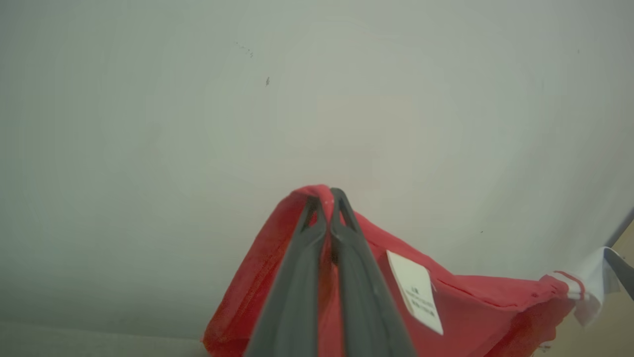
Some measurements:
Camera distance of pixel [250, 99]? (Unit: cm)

27.2

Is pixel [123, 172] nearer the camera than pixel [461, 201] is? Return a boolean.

True

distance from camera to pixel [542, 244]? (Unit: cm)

66.1

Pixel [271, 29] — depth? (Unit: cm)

25.6

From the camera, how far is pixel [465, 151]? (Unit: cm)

42.3

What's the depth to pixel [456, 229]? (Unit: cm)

49.5

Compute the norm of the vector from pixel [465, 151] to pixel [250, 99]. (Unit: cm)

37.4

